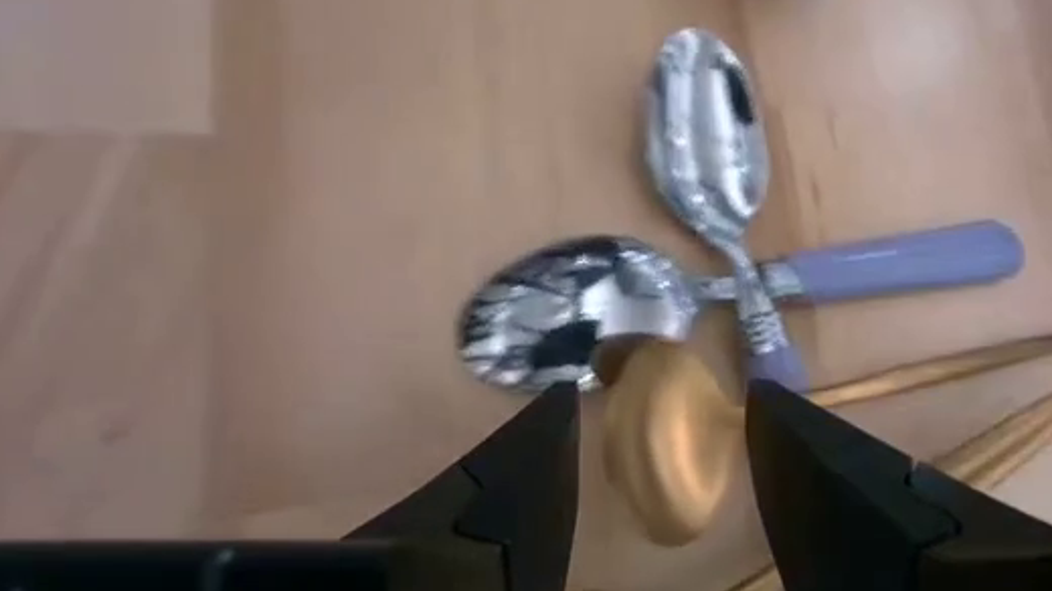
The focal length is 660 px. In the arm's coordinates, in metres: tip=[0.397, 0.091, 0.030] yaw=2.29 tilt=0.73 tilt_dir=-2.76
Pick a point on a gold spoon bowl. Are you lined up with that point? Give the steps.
Gold spoon bowl: at (664, 438)
Where the gripper would land if lowered vertically: (633, 419)
Gap right in the image ~ 0.005 m
Gap up in the image ~ -0.003 m
Image right, in the arm's axes = (cos(yaw), sin(yaw)) = (cos(2.29), sin(2.29)) = (-0.659, 0.752)
Image up, in the arm's axes = (-sin(yaw), cos(yaw)) = (-0.752, -0.659)
Move = gap right * image right + gap up * image up = 0.005 * (-0.659, 0.752) + (-0.003) * (-0.752, -0.659) = (-0.001, 0.006) m
New position = tip + move = (0.397, 0.091) + (-0.001, 0.006) = (0.396, 0.097) m
Distance to move = sqrt((-0.001)**2 + 0.006**2) = 0.006 m
Lined up (within 0.02 m)? 0.006 < 0.02, so yes
